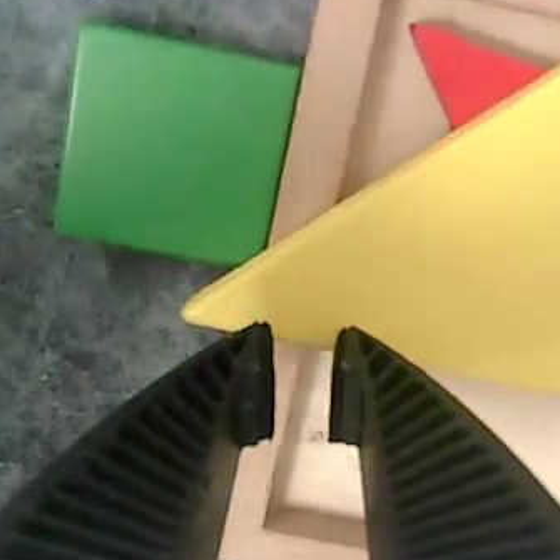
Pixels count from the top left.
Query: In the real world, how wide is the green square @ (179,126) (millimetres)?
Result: 35 mm or so.
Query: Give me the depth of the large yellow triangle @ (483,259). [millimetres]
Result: The camera is 121 mm from the large yellow triangle @ (483,259).
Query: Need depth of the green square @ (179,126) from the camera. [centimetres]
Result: About 12.2 cm from the camera.
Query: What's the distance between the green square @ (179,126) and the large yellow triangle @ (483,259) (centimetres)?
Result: Roughly 5.4 cm in a straight line.
